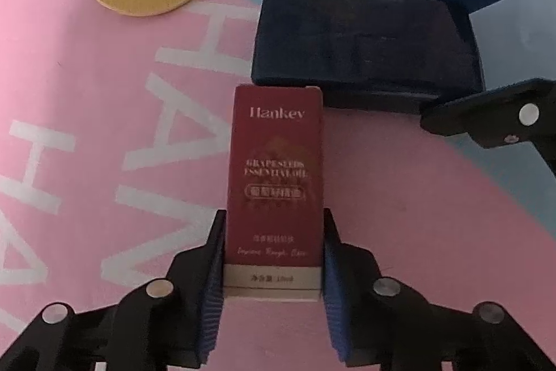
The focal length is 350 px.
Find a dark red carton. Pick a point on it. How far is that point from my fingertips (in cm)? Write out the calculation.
Where the fingertips would meet: at (272, 233), depth ≈ 13.1 cm
Dark red carton: at (273, 226), depth ≈ 10.0 cm
Ahead = object depth − fingertip depth = 10.0 − 13.1 = -3.1 cm
Right of the fingertips ≈ 0.0 cm
Down from the fingertips ≈ -1.0 cm
Distance = √(ahead² + right² + down²) = √((-3.1)² + 0.0² + (-1.0)²) = 3.3 cm
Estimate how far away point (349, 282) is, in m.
0.081
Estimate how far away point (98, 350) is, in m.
0.063
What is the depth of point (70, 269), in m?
0.124
